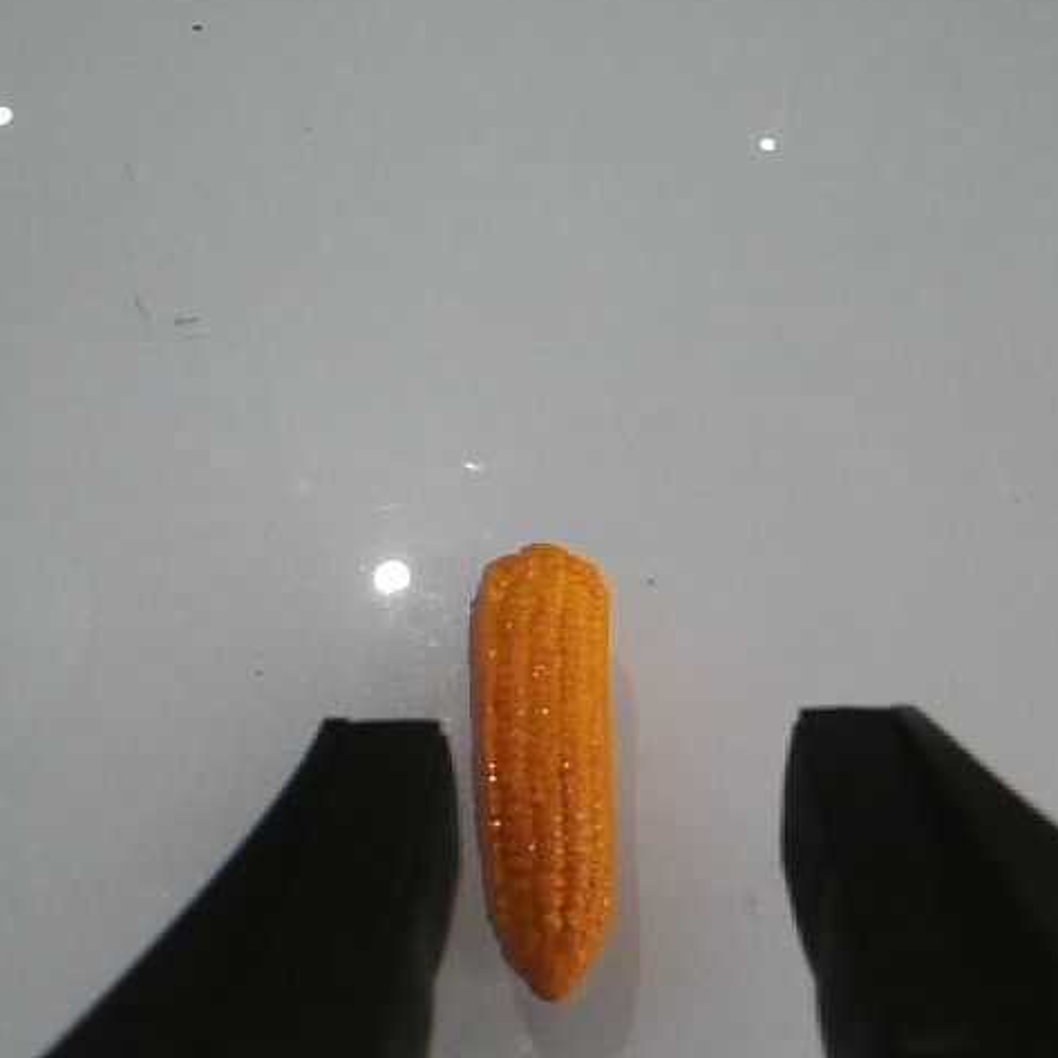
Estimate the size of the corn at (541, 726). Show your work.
Real size ≈ 13.6 cm
Edges: (537, 544), (547, 998)
Apparent size = √((547 - 537)² + (998 - 544)²) = 454 px
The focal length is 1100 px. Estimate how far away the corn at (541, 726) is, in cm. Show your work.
Distance from the camera = focal length · real size / apparent size = 1100 · 13.6 / 454 = 33.0 cm
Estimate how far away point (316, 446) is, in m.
0.437
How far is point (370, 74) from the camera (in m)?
0.577
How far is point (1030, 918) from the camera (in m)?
0.074
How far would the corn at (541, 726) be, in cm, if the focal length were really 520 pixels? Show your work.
Distance from the camera = focal length · real size / apparent size = 520 · 13.6 / 454 = 15.6 cm
